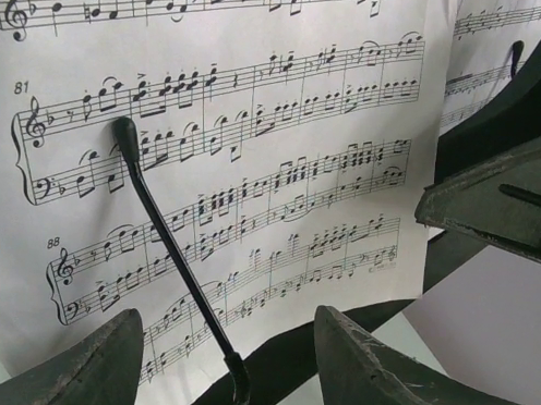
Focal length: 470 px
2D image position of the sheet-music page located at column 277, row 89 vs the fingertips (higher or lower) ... higher
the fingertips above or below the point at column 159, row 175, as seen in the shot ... below
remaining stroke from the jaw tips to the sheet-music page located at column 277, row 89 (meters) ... 0.069
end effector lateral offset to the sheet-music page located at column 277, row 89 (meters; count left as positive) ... -0.018
